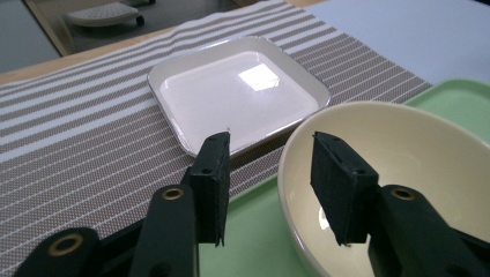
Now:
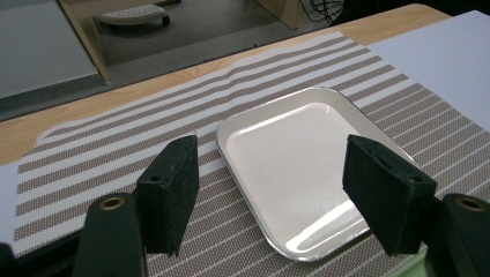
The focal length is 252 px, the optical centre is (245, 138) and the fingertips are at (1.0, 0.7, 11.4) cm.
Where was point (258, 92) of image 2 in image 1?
[197, 47]
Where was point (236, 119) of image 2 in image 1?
[168, 65]
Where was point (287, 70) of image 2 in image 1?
[226, 29]
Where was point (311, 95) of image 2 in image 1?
[243, 43]
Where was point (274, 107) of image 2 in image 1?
[206, 55]
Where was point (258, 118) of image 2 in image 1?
[191, 64]
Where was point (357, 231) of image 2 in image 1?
[266, 134]
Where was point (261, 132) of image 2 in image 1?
[194, 77]
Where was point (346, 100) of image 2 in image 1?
[276, 48]
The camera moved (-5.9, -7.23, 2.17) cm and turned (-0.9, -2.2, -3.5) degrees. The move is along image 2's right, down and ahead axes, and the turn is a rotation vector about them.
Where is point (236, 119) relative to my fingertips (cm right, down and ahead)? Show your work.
In image 1: (168, 65)
Lens distortion: small
Without the rotation = (168, 65) rotated by (0.9, 2.2, 3.5) degrees = (183, 57)
Parallax in y = 57 - 119 = -62 px
Pixels from centre = 57 - 138 = -81 px
Depth = (focal length × move down - pixels from centre × move ahead) / parallax = (252 × (-7.23) - (-81) × 2.17) / (-62) = (-1821.96 - (-175.77)) / (-62) = -1646.19 / (-62) = 26.6 cm
Right of the camera = (x - centre x) × depth / focal length = (236 - 245) × 26.6 / 252 = -1.0 cm
Down from the camera = (y - centre y) × depth / focal length = (119 - 138) × 26.6 / 252 = -2.0 cm
From the fingertips = (right, down, depth) - fingertips = (-1.0, -2.0, 26.6) - (1.0, 0.7, 11.4) = (-2.0, -2.7, 15.2) cm
If I closed now, would that point be between the fingertips? no
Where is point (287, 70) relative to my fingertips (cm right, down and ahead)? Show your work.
In image 1: (226, 29)
Lens distortion: small
Without the rotation = (226, 29) rotated by (0.9, 2.2, 3.5) degrees = (242, 24)
Parallax in y = 24 - 70 = -46 px
Pixels from centre = 24 - 138 = -114 px
Depth = (focal length × move down - pixels from centre × move ahead) / parallax = (252 × (-7.23) - (-114) × 2.17) / (-46) = (-1821.96 - (-247.38)) / (-46) = -1574.58 / (-46) = 34.2 cm
Right of the camera = (x - centre x) × depth / focal length = (287 - 245) × 34.2 / 252 = 5.7 cm
Down from the camera = (y - centre y) × depth / focal length = (70 - 138) × 34.2 / 252 = -9.2 cm
From the fingertips = (right, down, depth) - fingertips = (5.7, -9.2, 34.2) - (1.0, 0.7, 11.4) = (4.7, -9.9, 22.8) cm
If I closed now, would that point be between the fingertips? no
